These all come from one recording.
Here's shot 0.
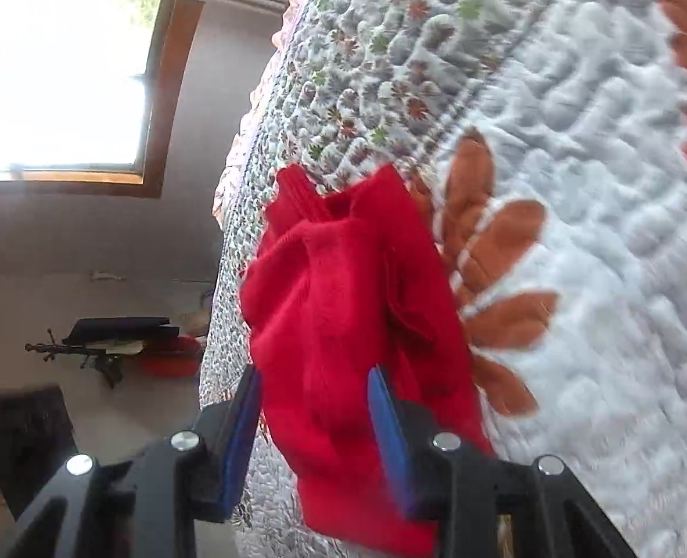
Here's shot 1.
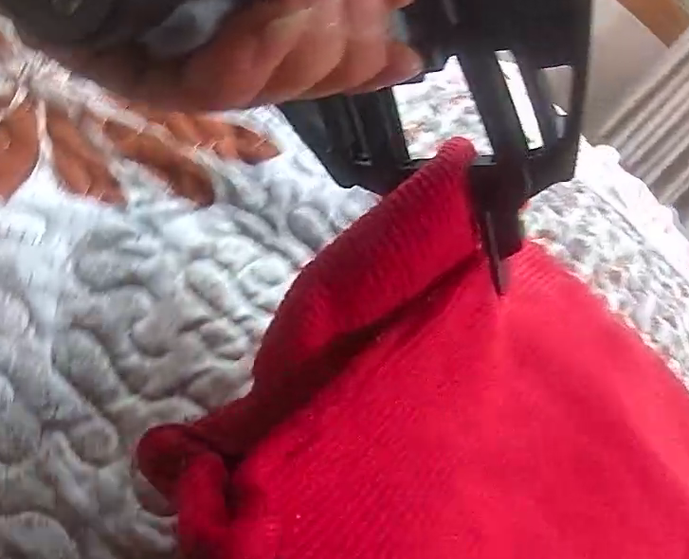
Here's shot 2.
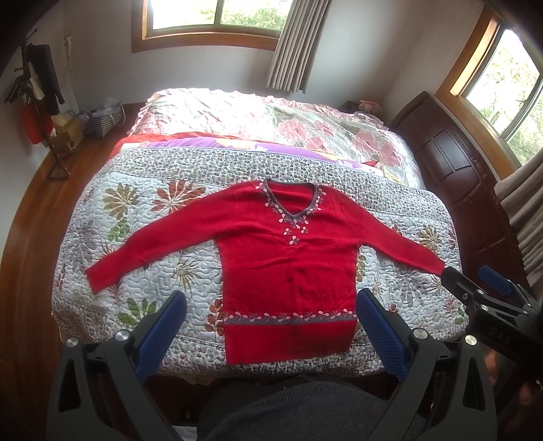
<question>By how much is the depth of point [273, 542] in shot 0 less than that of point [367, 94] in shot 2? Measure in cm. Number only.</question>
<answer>117.4</answer>
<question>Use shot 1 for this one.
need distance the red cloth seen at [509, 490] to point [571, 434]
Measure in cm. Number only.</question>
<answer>4.9</answer>
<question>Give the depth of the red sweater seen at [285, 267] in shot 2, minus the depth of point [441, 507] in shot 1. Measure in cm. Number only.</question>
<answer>39.0</answer>
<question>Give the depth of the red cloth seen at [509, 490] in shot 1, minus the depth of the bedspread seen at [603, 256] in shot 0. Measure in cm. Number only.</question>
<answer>8.0</answer>
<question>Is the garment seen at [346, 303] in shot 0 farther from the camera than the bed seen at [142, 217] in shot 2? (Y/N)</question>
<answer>N.</answer>
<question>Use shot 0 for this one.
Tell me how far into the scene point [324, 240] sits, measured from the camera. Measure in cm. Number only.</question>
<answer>21.6</answer>
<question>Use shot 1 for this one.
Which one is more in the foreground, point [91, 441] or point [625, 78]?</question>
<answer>point [91, 441]</answer>
